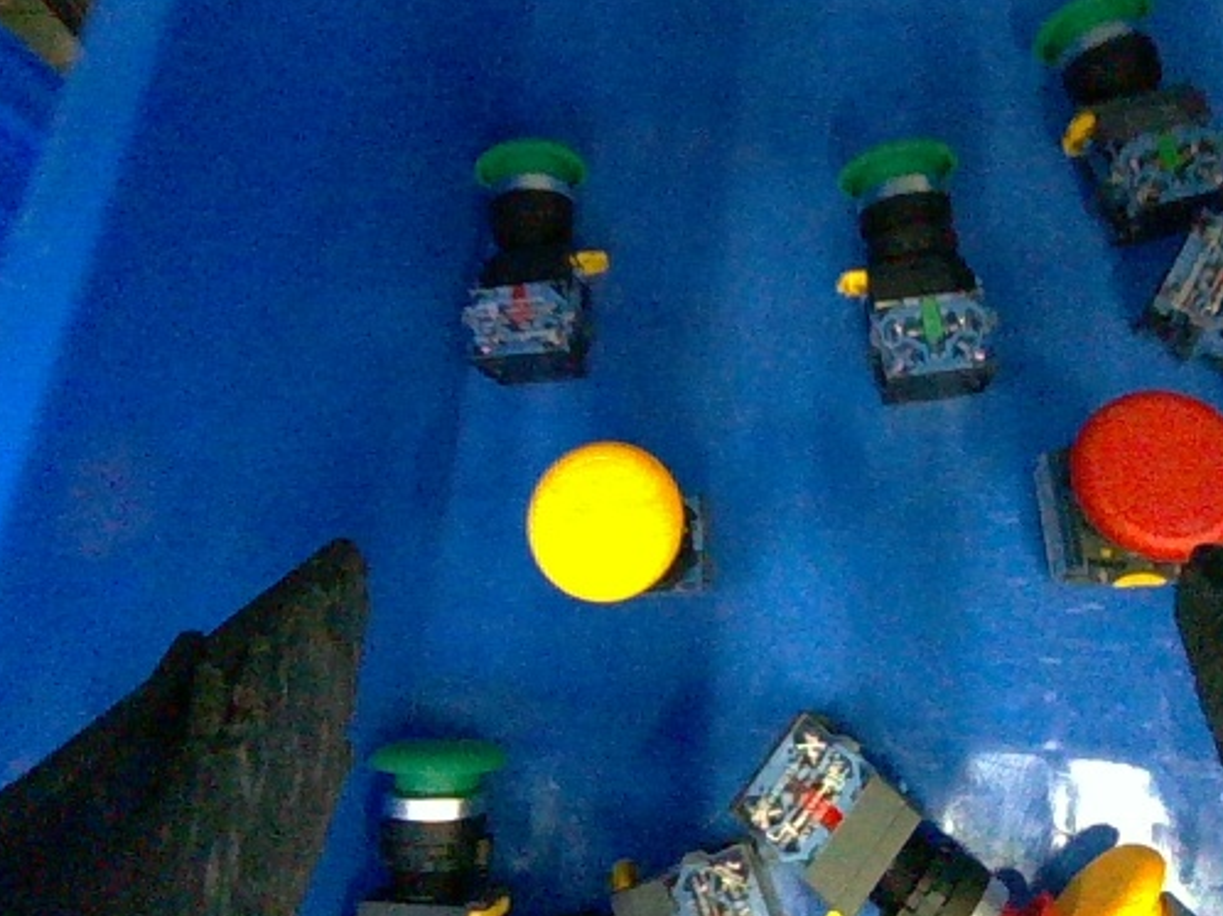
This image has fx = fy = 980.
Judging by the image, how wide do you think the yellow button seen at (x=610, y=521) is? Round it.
Something like 4 centimeters.
